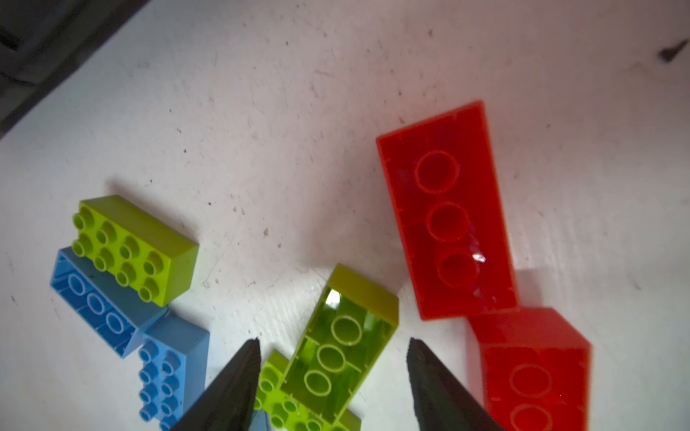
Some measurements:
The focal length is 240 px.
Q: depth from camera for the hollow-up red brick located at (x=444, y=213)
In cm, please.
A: 8.0
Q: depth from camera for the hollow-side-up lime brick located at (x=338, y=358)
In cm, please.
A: 10.7
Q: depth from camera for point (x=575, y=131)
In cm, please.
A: 8.2
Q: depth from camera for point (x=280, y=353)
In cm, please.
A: 14.2
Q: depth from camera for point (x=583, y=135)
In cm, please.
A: 8.2
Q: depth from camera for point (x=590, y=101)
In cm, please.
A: 7.9
